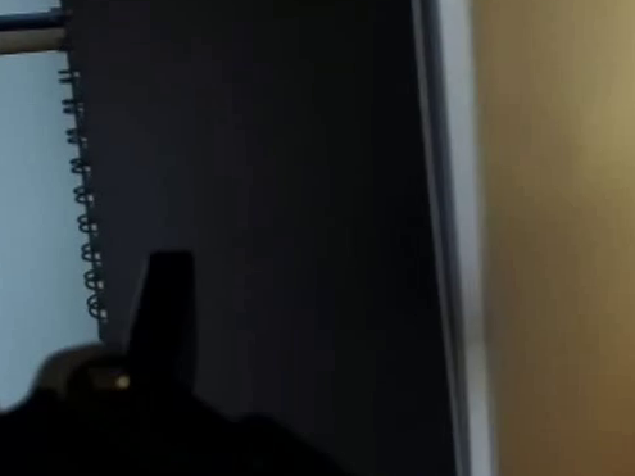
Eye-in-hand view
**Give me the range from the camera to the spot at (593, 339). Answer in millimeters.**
Around 213 millimeters.

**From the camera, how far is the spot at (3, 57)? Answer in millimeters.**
Around 1337 millimeters.

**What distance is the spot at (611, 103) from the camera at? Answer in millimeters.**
Around 209 millimeters.

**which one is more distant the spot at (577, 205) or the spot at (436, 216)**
The spot at (577, 205).

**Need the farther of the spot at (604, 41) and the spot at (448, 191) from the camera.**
The spot at (604, 41).

